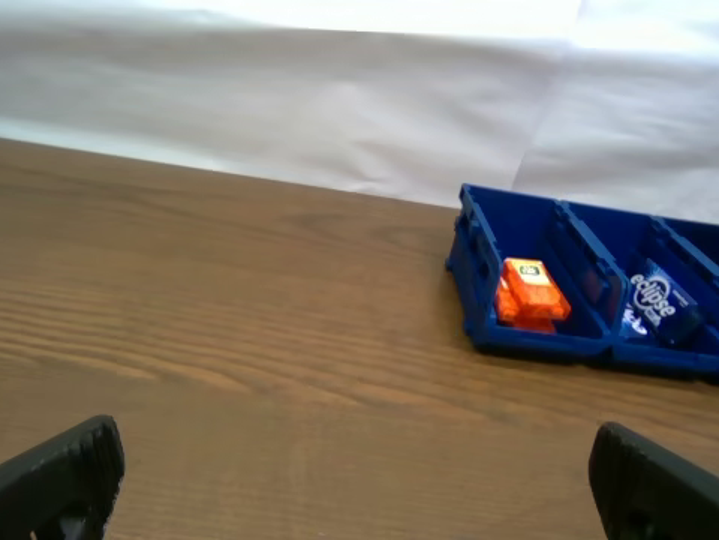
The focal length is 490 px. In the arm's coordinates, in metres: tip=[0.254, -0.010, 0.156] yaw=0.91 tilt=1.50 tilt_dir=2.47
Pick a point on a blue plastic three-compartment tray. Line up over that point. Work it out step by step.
Blue plastic three-compartment tray: pixel (550, 344)
Where the gripper would land: below the picture
Offset right in the picture ≈ 0.166 m
Offset up in the picture ≈ 0.235 m
Picture right, in the arm's axes = (cos(yaw), sin(yaw)) = (cos(0.91), sin(0.91)) = (0.614, 0.790)
Picture up, in the arm's axes = (-sin(yaw), cos(yaw)) = (-0.790, 0.614)
Move = offset right × picture right + offset up × picture up = 0.166 × (0.614, 0.790) + 0.235 × (-0.790, 0.614) = (-0.084, 0.275) m
Goal = tip + move = (0.254, -0.010) + (-0.084, 0.275) = (0.170, 0.265) m
Length of the move = √((-0.084)² + 0.275²) = 0.288 m
Lined up before the move (within 0.02 m)? 0.288 ≥ 0.02, so no
